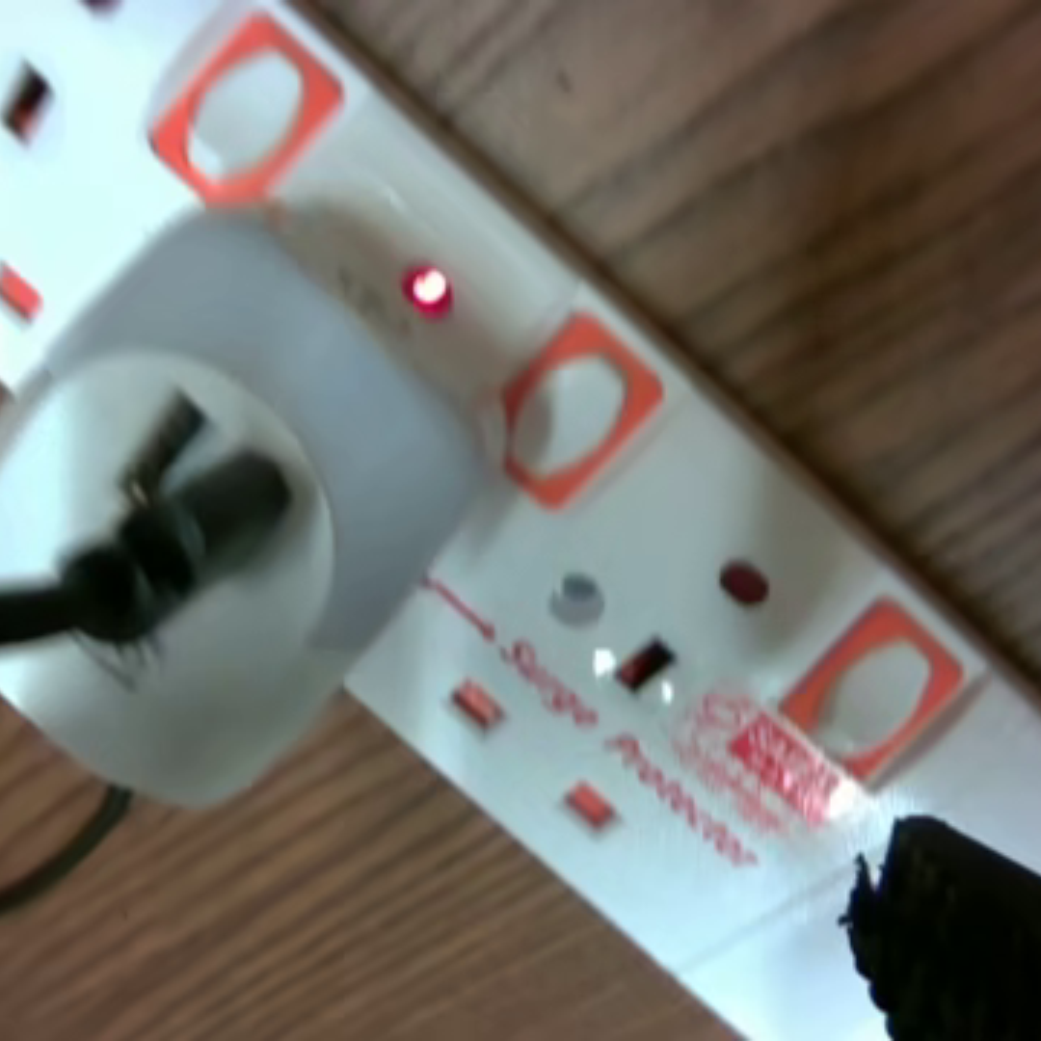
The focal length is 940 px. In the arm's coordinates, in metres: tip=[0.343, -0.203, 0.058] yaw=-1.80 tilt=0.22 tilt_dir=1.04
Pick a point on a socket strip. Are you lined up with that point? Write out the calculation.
Socket strip: pixel (663, 666)
Where the gripper would land: (488, 666)
Error right in the picture ≈ 0.024 m
Error up in the picture ≈ 0.004 m
Picture right, in the arm's axes = (cos(yaw), sin(yaw)) = (cos(-1.80), sin(-1.80)) = (-0.227, -0.974)
Picture up, in the arm's axes = (-sin(yaw), cos(yaw)) = (0.974, -0.227)
Move = error right × picture right + error up × picture up = 0.024 × (-0.227, -0.974) + 0.004 × (0.974, -0.227) = (-0.002, -0.024) m
New position = tip + move = (0.343, -0.203) + (-0.002, -0.024) = (0.341, -0.227) m
Distance to move = √((-0.002)² + (-0.024)²) = 0.024 m
Lined up (within 0.02 m)? 0.024 ≥ 0.02, so no
